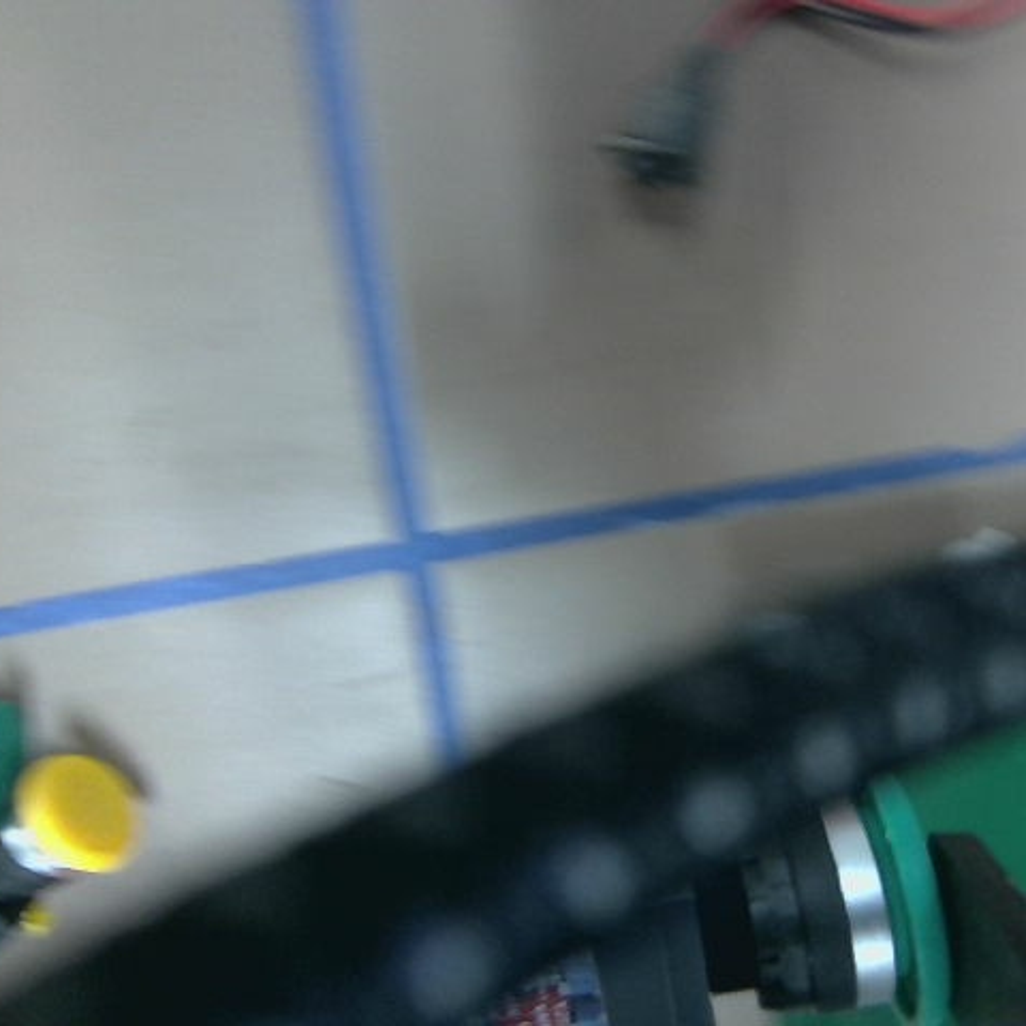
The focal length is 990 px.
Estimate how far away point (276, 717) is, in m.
0.334
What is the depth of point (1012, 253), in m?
0.316
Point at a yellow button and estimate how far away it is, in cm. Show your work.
Position in the image: (78, 806)
Edges: (16, 813), (135, 813)
Size in the image = 135 - 16 = 119 px
Real size ≈ 3.6 cm
Distance from the camera = focal length × real size / size in the image = 990 × 3.6 / 119 = 29.9 cm
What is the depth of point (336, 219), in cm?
28.8
